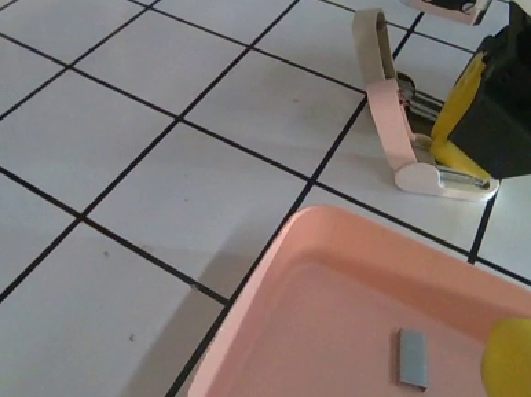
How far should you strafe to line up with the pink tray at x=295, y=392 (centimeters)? Right 3 centimeters.
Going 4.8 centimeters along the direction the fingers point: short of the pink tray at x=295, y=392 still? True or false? True.
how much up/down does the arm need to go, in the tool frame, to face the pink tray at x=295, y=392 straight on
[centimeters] Down 14 centimeters.
